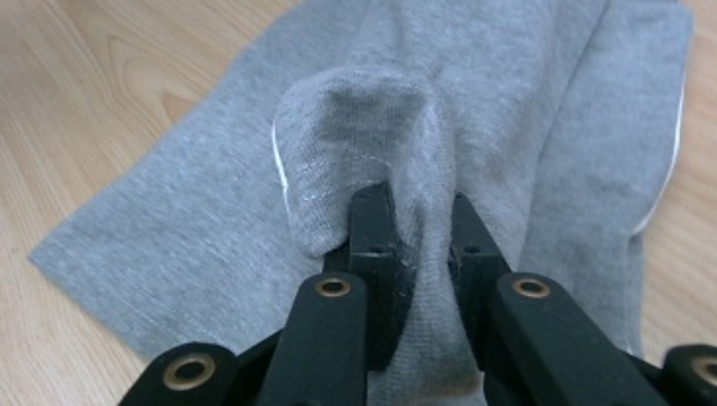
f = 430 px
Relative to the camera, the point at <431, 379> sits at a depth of 7.8 cm.
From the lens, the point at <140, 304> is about 16.4 cm away.
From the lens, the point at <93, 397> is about 15.4 cm away.
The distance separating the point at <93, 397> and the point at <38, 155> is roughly 13.0 cm.
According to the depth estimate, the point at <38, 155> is 21.7 cm from the camera.
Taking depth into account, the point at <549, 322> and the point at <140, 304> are 15.2 cm apart.
